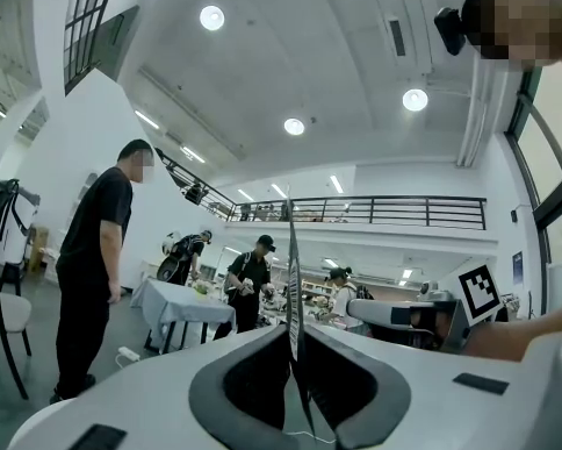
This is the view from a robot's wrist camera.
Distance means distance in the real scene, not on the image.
distance from pixel x=337, y=238 to pixel x=268, y=215? Answer in a sentence.
Answer:
The segment joining pixel x=337, y=238 and pixel x=268, y=215 has a length of 331 centimeters.
What is the true 3D distance from pixel x=149, y=212 to pixel x=332, y=138? Answer in a sentence.
Answer:
Pixel x=149, y=212 and pixel x=332, y=138 sit about 634 centimeters from each other.
How far apart, point to point, are pixel x=322, y=175 and pixel x=415, y=243? Answer in a sentence.
Answer:
The straight-line distance between pixel x=322, y=175 and pixel x=415, y=243 is 500 centimeters.
what is distance of pixel x=337, y=238 to the camera
Answer in a sentence.
Answer:
From the viewpoint of this photo, pixel x=337, y=238 is 465 centimeters away.
closest to cam between pixel x=268, y=215 and pixel x=149, y=212? Answer in a sentence.
Answer:
From the camera's viewpoint, the closer of pixel x=268, y=215 and pixel x=149, y=212 is pixel x=149, y=212.
